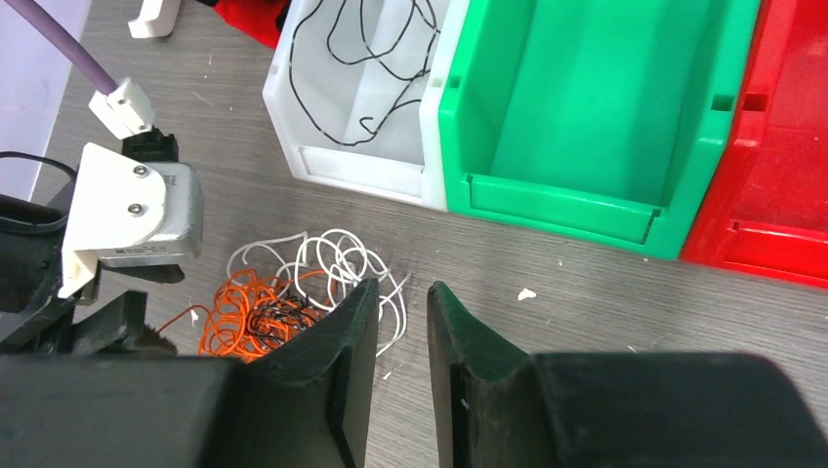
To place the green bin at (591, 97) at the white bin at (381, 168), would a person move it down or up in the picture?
down
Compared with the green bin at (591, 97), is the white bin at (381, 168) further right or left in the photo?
left
